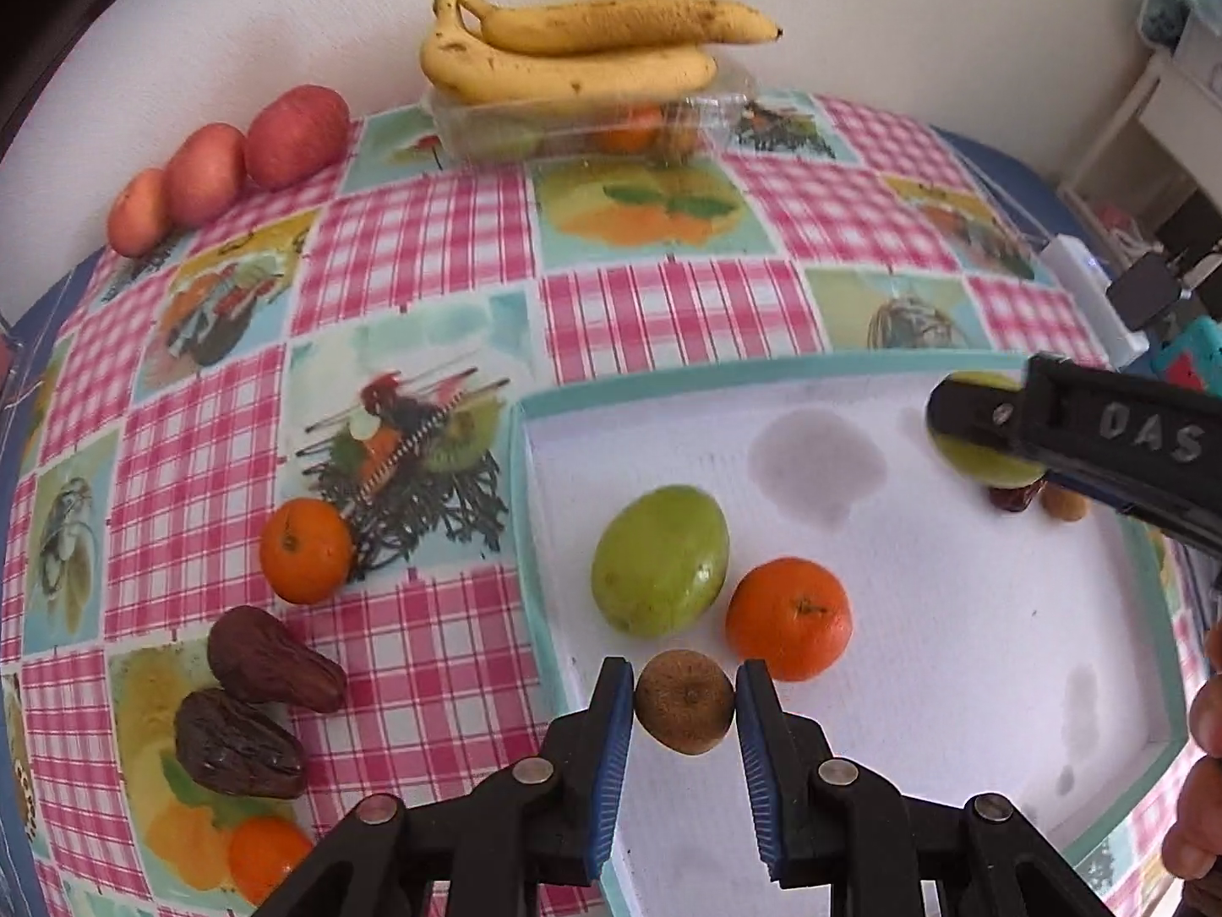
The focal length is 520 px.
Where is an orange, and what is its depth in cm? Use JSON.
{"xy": [788, 614], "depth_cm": 14.6}
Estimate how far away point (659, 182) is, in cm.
23.9
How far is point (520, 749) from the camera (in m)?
0.153
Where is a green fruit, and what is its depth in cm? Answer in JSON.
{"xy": [662, 556], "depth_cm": 14.3}
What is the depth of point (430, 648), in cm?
15.8
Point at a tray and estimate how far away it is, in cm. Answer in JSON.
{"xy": [1009, 659], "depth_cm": 18.8}
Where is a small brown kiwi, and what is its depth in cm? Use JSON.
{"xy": [685, 694], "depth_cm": 11.3}
